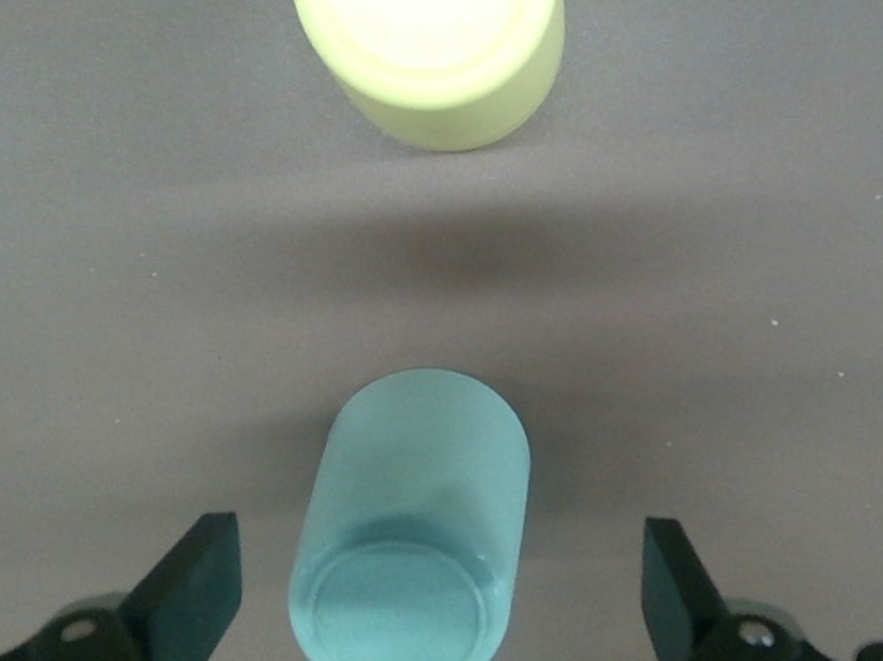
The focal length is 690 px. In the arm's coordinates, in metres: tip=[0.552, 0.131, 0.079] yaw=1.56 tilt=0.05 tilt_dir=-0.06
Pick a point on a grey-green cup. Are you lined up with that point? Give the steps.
Grey-green cup: pixel (412, 559)
Where the gripper would land: (449, 524)
Gap right in the picture ≈ -0.009 m
Gap up in the picture ≈ -0.006 m
Picture right, in the arm's axes = (cos(yaw), sin(yaw)) = (cos(1.56), sin(1.56)) = (0.011, 1.000)
Picture up, in the arm's axes = (-sin(yaw), cos(yaw)) = (-1.000, 0.011)
Move = gap right × picture right + gap up × picture up = -0.009 × (0.011, 1.000) + (-0.006) × (-1.000, 0.011) = (0.006, -0.009) m
Goal = tip + move = (0.552, 0.131) + (0.006, -0.009) = (0.558, 0.122) m
Length of the move = √(0.006² + (-0.009)²) = 0.011 m
Lined up (within 0.02 m)? 0.011 < 0.02, so yes
